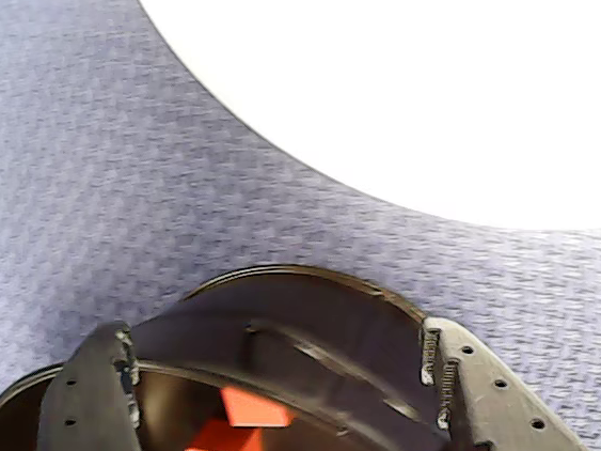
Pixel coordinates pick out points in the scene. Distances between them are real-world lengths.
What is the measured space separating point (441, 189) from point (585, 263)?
56 millimetres

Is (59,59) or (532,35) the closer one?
(532,35)

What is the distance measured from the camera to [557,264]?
0.573 feet

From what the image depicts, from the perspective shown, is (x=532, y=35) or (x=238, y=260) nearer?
(x=532, y=35)

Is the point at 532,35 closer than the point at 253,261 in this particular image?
Yes

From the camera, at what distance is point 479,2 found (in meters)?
0.158

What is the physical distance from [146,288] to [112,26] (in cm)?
10.9

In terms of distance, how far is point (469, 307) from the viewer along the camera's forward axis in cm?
19.0

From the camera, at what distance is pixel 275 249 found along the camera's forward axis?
0.210 metres

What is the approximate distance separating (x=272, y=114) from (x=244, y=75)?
0.050 ft

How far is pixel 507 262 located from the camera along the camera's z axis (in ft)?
0.593

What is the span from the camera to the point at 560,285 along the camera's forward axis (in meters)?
0.176

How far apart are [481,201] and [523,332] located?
53mm

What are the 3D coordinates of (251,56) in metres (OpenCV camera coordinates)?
(-0.015, -0.051, 0.171)

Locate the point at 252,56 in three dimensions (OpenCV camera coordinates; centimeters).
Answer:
(-1.5, -5.1, 17.1)

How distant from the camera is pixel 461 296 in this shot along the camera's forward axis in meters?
0.190

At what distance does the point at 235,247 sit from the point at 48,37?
5.07 inches

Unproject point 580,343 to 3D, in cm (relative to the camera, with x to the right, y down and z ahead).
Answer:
(9.5, 4.1, 17.8)

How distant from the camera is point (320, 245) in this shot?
20.3cm

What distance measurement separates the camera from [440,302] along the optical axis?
0.193 meters

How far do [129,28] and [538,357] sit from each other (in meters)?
0.195
